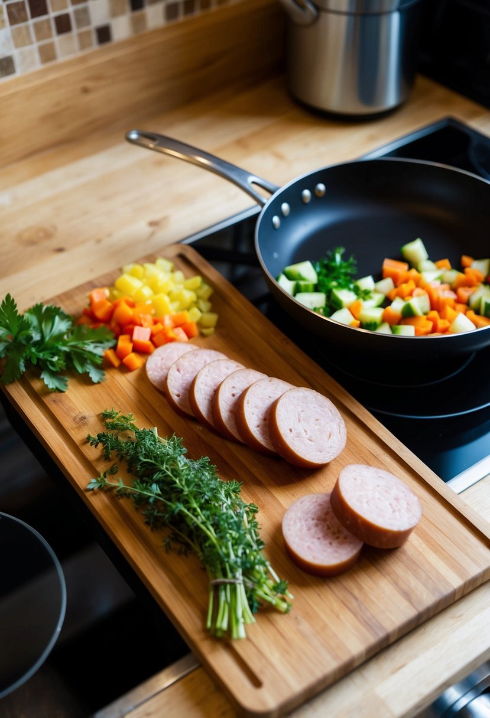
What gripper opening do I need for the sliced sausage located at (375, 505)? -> Approx. 6.3 centimeters.
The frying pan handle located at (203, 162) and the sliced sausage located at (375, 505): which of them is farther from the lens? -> The frying pan handle.
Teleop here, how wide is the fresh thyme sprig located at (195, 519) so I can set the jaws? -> Approx. 6.6 centimeters.
